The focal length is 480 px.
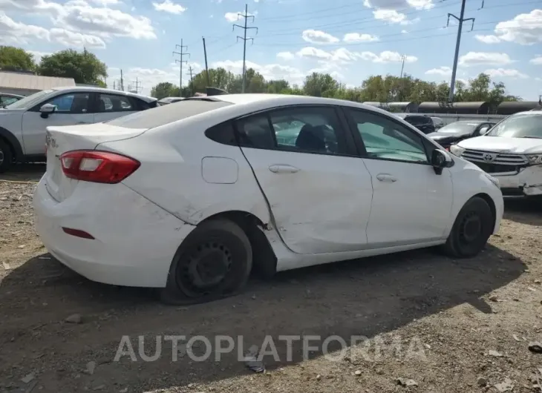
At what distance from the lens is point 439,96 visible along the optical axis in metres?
66.4

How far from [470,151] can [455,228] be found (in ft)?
12.6

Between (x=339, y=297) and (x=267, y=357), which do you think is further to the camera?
(x=339, y=297)

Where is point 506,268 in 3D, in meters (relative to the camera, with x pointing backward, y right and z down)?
(-4.82, 2.38, 0.73)

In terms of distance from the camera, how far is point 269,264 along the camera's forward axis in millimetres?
3719

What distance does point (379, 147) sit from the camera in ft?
13.9

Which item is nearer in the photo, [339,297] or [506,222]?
[339,297]

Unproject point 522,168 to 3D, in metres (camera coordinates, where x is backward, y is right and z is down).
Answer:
(-7.52, 3.96, -0.44)

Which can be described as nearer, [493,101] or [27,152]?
[27,152]

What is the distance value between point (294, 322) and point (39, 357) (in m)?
1.60

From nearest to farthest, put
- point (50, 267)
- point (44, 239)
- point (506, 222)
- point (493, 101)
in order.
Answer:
1. point (44, 239)
2. point (50, 267)
3. point (506, 222)
4. point (493, 101)

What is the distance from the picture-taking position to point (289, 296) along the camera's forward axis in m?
3.75

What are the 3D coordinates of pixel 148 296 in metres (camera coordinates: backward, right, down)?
(-3.53, -0.91, 0.74)

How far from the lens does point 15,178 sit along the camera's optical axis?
8281mm

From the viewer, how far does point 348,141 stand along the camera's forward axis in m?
4.04

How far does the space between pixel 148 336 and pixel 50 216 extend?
1065mm

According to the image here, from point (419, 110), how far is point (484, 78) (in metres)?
25.0

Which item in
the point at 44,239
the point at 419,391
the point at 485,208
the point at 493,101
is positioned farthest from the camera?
the point at 493,101

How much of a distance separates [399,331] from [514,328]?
89 centimetres

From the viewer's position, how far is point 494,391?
2.70 m

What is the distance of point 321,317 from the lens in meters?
3.42

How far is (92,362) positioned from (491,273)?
3696mm

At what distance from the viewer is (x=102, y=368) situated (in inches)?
105
